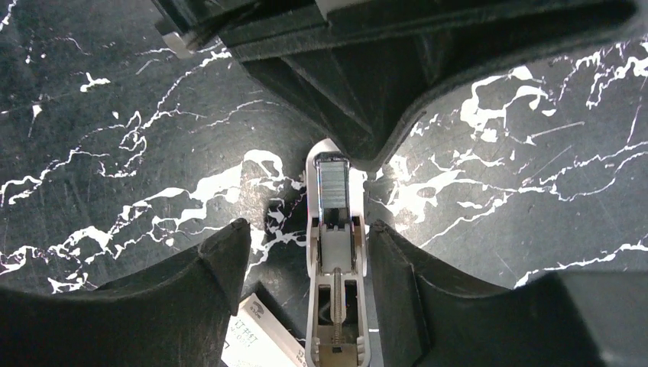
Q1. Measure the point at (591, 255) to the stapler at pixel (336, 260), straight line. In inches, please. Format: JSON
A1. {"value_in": 5.2}

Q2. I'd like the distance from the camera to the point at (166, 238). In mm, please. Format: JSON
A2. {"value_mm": 177}

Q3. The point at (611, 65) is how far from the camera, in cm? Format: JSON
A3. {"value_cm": 15.8}

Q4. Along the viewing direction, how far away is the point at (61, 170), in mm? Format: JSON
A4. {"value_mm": 176}

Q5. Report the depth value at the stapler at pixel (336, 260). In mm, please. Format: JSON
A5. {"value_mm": 149}

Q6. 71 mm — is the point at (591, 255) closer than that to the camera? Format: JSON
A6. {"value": false}

